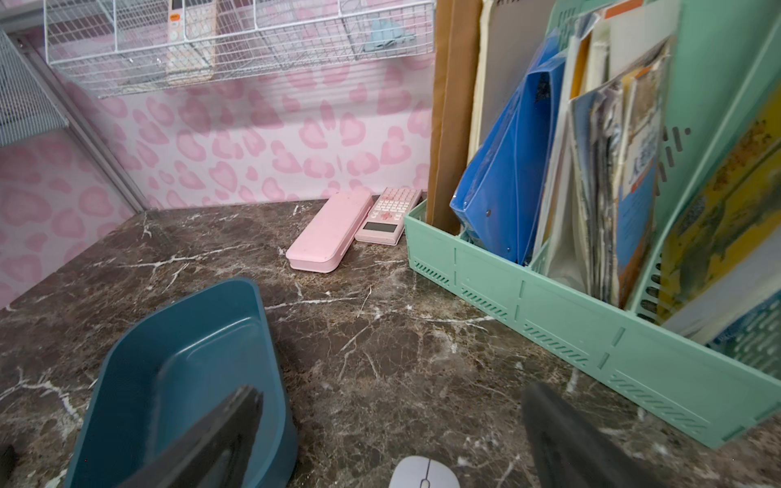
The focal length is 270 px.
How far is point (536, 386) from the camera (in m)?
0.09
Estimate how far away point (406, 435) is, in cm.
25.8
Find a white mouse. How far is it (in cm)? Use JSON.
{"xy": [419, 471], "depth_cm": 22.4}
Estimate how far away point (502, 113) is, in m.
0.28
